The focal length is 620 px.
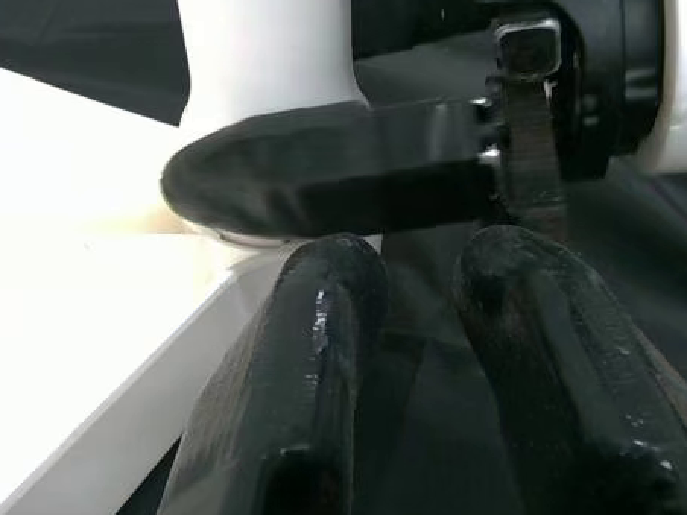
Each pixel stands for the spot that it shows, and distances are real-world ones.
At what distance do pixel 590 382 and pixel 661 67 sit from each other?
0.235 ft

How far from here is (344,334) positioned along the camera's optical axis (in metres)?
0.070

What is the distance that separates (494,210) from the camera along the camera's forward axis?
11.3cm

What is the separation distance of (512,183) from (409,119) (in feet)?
0.071

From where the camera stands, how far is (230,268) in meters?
0.131

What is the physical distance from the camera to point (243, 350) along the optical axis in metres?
0.073

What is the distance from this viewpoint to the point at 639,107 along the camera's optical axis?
109 millimetres

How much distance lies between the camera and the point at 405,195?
0.113 m

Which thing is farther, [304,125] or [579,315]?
[304,125]

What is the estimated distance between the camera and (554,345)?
0.064 m

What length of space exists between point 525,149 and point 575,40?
2.2 cm

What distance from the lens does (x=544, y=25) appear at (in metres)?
0.103

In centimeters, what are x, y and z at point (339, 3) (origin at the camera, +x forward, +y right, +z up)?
(12.7, -0.1, 5.3)

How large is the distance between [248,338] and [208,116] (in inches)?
3.13

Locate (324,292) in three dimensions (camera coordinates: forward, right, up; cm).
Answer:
(7.4, -0.2, -0.4)

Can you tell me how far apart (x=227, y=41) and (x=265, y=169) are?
0.032m

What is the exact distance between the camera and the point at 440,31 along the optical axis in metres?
0.142

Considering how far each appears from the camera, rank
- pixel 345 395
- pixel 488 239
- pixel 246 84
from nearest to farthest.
pixel 345 395 → pixel 488 239 → pixel 246 84

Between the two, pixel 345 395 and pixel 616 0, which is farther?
pixel 616 0

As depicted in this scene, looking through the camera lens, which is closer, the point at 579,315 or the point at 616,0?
the point at 579,315

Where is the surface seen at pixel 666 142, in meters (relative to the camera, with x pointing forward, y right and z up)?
(0.110, 0.060, 0.021)

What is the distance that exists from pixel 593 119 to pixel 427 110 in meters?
0.031

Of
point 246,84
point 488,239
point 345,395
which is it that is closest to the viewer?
point 345,395
